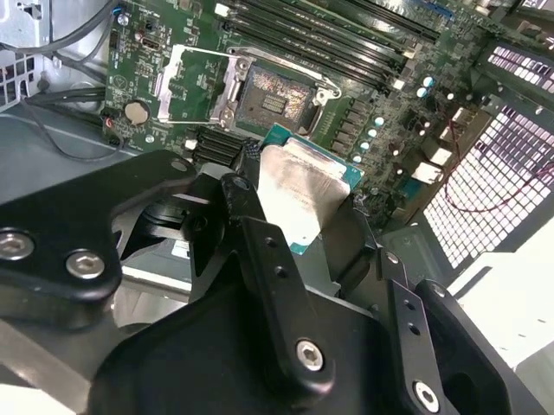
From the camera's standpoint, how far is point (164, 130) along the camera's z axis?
32.1 cm

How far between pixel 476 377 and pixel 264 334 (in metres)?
0.06

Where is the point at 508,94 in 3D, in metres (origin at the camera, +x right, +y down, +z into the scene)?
(0.177, -0.085, 0.258)

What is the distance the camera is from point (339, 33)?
0.875 feet

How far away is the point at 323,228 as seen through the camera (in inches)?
5.88

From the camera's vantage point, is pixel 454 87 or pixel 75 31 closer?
pixel 75 31

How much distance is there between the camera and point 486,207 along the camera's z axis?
249mm

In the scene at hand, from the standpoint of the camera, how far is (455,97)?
0.961 feet

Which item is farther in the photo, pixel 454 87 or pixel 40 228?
pixel 454 87

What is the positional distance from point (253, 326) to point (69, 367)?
3.2 cm

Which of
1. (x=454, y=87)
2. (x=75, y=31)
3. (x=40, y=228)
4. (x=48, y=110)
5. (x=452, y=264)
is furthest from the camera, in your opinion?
(x=48, y=110)

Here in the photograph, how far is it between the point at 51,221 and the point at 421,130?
0.30 m

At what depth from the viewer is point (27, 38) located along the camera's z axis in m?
0.20

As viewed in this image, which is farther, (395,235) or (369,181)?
(369,181)

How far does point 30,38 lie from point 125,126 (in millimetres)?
121

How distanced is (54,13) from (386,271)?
0.33 m

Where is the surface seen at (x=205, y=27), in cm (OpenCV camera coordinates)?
(-5.5, -14.1, 26.9)

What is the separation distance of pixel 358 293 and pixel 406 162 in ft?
0.82

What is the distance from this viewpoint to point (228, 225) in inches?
3.69

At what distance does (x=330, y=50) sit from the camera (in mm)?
276

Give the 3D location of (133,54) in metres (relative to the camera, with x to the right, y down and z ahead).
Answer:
(-0.117, -0.126, 0.282)

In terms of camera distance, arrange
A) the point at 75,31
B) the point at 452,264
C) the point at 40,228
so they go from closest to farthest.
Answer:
the point at 40,228
the point at 75,31
the point at 452,264

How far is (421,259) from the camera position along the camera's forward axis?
285mm
